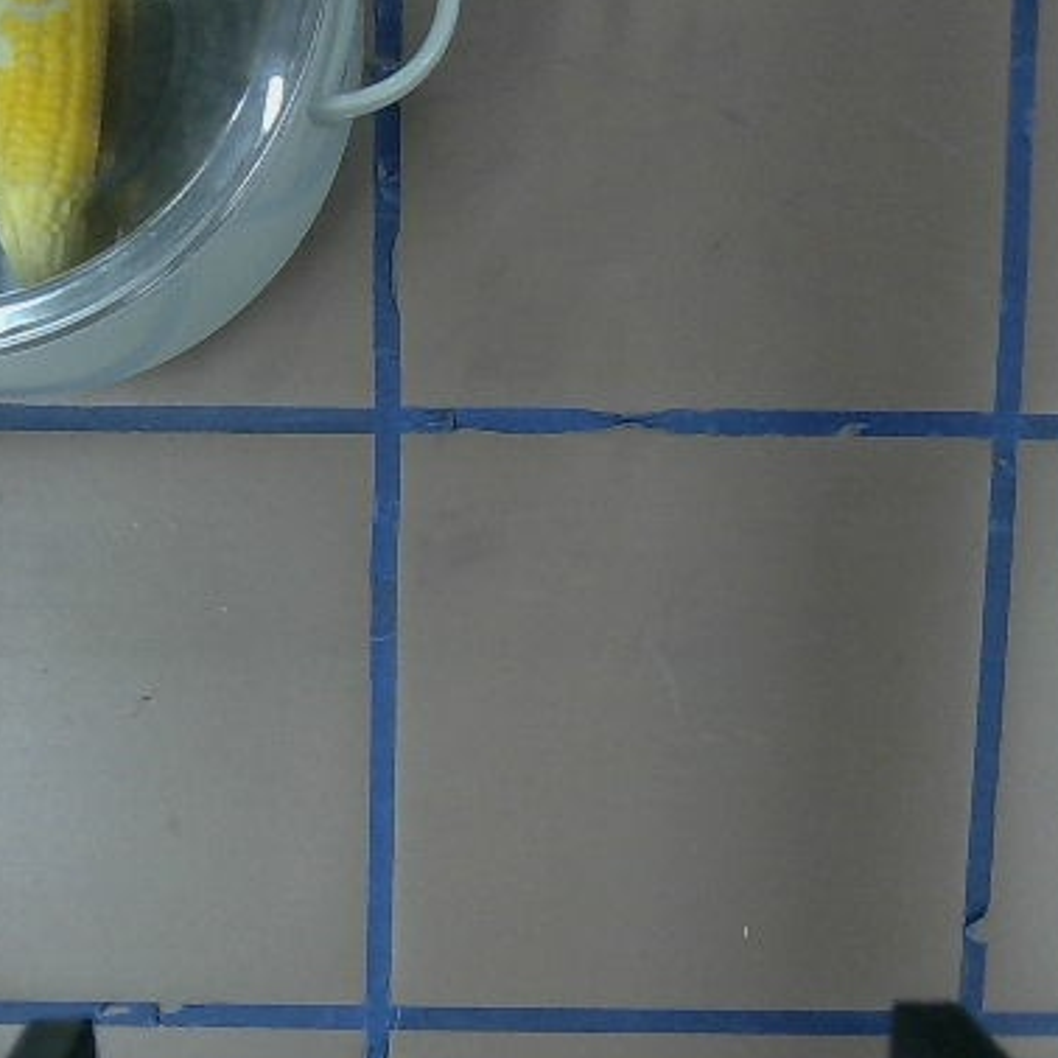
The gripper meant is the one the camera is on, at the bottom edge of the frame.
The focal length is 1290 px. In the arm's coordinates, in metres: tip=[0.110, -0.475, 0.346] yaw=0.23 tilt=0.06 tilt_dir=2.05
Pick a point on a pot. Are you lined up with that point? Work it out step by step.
Pot: at (242, 233)
Going straight down, the gripper lands at: (437, 683)
Gap right in the picture ≈ -0.059 m
Gap up in the picture ≈ 0.152 m
Picture right, in the arm's axes = (cos(yaw), sin(yaw)) = (cos(0.23), sin(0.23)) = (0.974, 0.228)
Picture up, in the arm's axes = (-sin(yaw), cos(yaw)) = (-0.228, 0.974)
Move = gap right × picture right + gap up × picture up = -0.059 × (0.974, 0.228) + 0.152 × (-0.228, 0.974) = (-0.092, 0.135) m
Target = tip + move = (0.110, -0.475) + (-0.092, 0.135) = (0.018, -0.340) m
Distance to move = √((-0.092)² + 0.135²) = 0.163 m
Lined up (within 0.02 m)? 0.163 ≥ 0.02, so no
